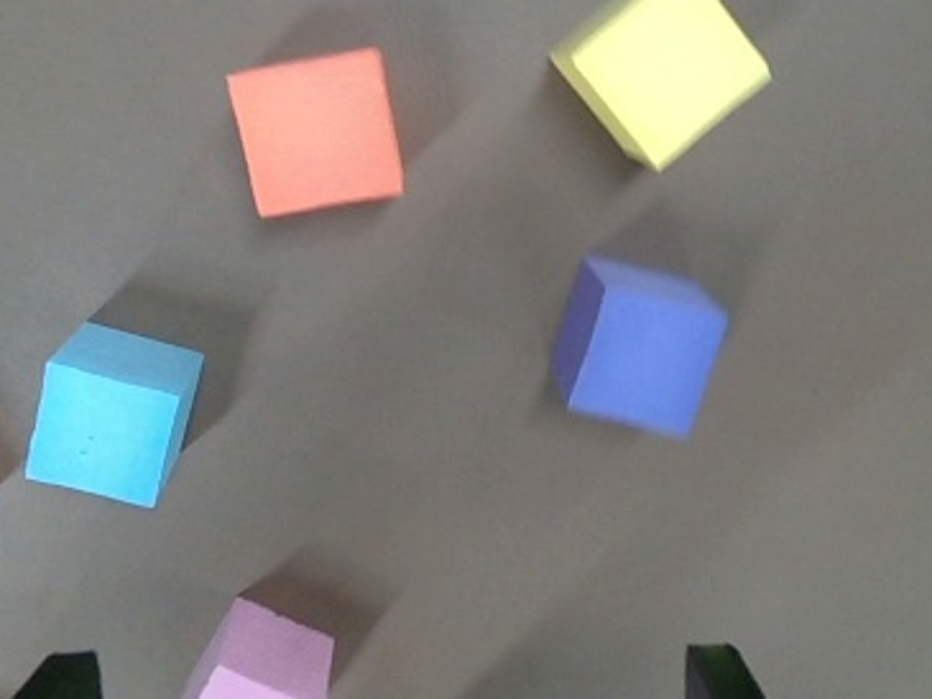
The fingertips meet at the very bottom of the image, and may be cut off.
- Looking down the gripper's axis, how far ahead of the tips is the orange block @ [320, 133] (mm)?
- 263 mm
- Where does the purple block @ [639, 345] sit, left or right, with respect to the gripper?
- right
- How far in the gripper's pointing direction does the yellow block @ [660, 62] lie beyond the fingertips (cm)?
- 26 cm
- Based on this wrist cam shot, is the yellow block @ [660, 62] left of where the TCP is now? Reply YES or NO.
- NO
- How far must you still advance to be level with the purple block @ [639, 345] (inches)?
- 11 in
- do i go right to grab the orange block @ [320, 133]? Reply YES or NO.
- NO
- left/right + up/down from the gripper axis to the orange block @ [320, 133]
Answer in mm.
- left by 45 mm, then up by 103 mm
